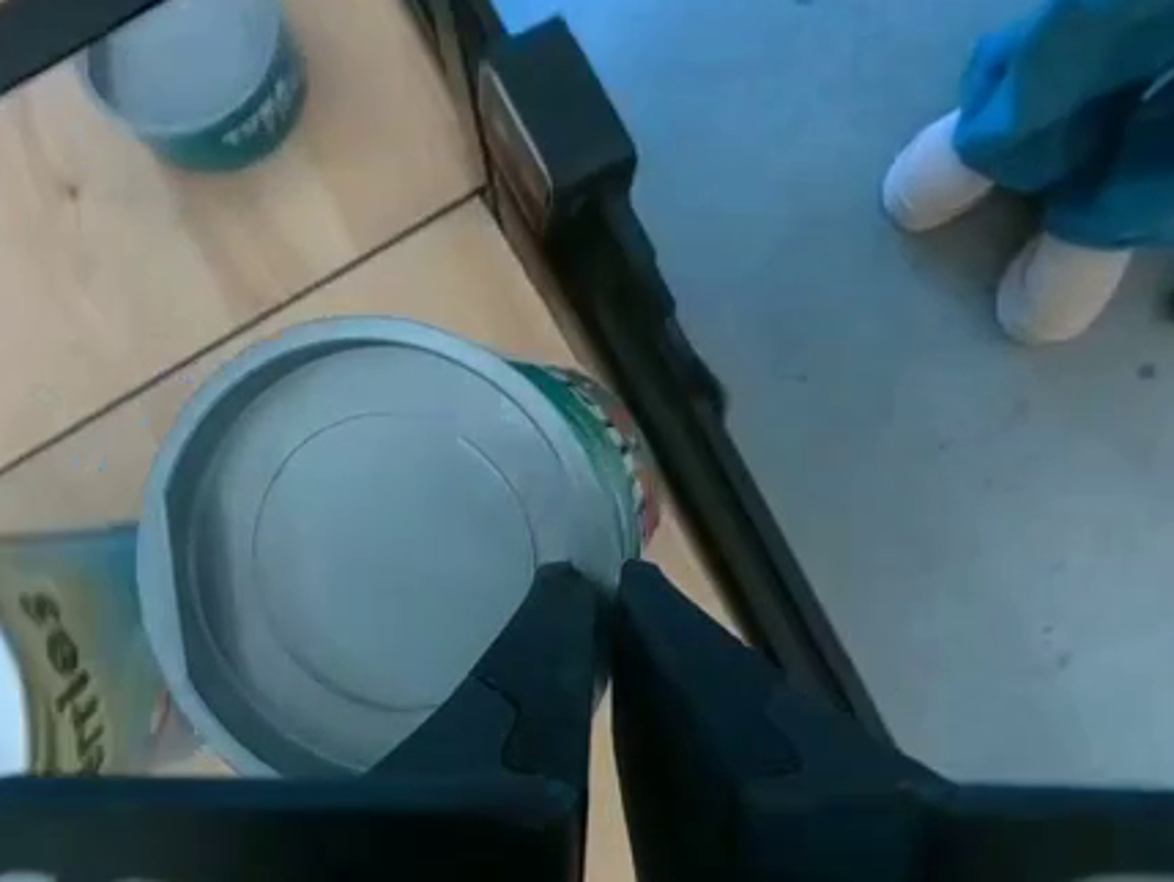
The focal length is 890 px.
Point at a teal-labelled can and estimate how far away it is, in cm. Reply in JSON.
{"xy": [192, 72], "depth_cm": 27.1}
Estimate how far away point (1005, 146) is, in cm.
90.9
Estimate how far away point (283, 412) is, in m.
0.122
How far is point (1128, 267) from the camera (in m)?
1.111
